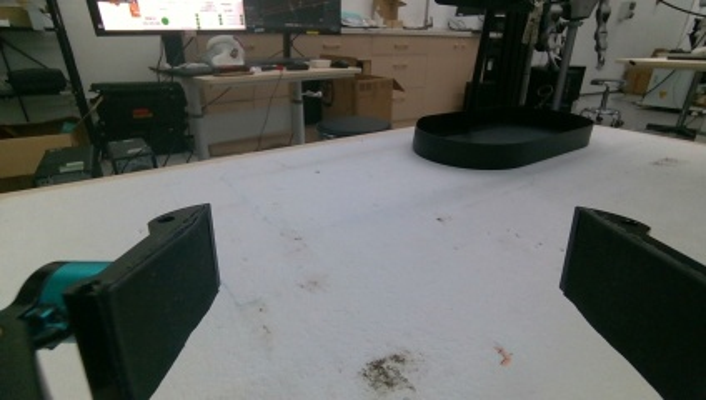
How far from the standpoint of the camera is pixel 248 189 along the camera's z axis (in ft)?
1.197

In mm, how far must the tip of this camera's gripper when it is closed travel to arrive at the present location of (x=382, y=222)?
191

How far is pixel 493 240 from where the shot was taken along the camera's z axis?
0.279 metres

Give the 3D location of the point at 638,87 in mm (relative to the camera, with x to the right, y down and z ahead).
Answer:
(2439, -964, 3064)

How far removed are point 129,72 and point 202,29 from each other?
3.739 feet

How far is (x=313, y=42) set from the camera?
2196mm

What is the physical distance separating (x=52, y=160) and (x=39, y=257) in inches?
47.71

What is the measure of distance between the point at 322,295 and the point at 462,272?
0.094 metres

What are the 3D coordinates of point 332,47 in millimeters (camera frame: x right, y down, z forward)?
(-132, -959, 2265)

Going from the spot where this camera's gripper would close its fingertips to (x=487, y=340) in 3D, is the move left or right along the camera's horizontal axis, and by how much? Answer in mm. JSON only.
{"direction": "right", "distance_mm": 58}

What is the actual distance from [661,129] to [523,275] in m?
3.279

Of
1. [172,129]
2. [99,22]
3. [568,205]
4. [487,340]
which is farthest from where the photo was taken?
[172,129]

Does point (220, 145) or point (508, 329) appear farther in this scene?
point (220, 145)

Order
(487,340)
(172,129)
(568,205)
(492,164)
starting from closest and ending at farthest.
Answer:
(487,340) → (568,205) → (492,164) → (172,129)

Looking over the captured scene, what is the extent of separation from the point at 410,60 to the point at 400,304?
2.629 metres

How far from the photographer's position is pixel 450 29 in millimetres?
2805

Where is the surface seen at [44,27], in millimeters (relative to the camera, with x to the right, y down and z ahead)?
(-1857, -1038, 2159)

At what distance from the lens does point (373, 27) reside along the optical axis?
8.043 feet

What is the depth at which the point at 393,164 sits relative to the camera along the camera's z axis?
1.510 ft

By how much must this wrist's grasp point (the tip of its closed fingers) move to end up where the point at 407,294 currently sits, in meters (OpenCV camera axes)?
(0.022, 0.048, 0.101)

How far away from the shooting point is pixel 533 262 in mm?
252

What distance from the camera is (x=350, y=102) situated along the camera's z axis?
88.83 inches

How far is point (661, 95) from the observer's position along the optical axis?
2.952m

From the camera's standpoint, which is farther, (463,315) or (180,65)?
(180,65)

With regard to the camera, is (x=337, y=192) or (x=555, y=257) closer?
(x=555, y=257)

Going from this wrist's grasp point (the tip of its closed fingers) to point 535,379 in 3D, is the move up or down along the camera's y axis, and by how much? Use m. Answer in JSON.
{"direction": "down", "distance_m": 0.072}

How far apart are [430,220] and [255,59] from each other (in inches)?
73.94
